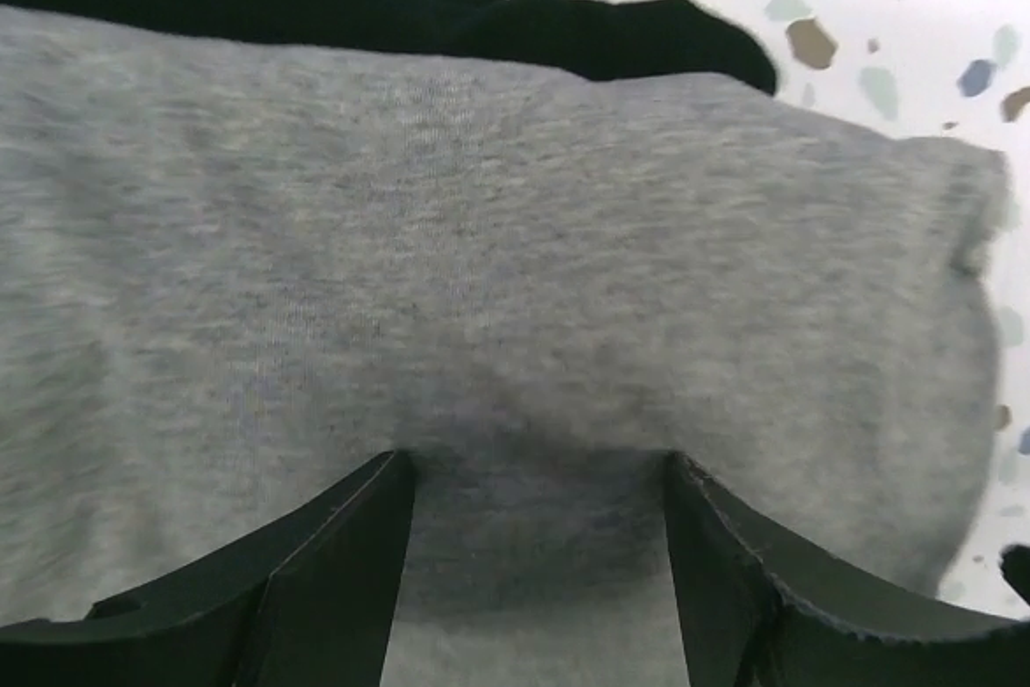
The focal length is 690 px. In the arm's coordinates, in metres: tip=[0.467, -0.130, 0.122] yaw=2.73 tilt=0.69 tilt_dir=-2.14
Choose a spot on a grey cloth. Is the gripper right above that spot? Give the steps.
Grey cloth: pixel (287, 264)
Where the gripper would land: (536, 466)
Offset right in the picture: about -0.050 m
Offset up in the picture: about 0.044 m
Picture right, in the arm's axes = (cos(yaw), sin(yaw)) = (cos(2.73), sin(2.73)) = (-0.916, 0.400)
Picture up, in the arm's axes = (-sin(yaw), cos(yaw)) = (-0.400, -0.916)
Move = offset right * picture right + offset up * picture up = -0.050 * (-0.916, 0.400) + 0.044 * (-0.400, -0.916) = (0.028, -0.060) m
Target = tip + move = (0.467, -0.130) + (0.028, -0.060) = (0.495, -0.190) m
Length of the move = sqrt(0.028^2 + (-0.060)^2) = 0.066 m
Lined up (within 0.02 m)? 0.066 >= 0.02, so no
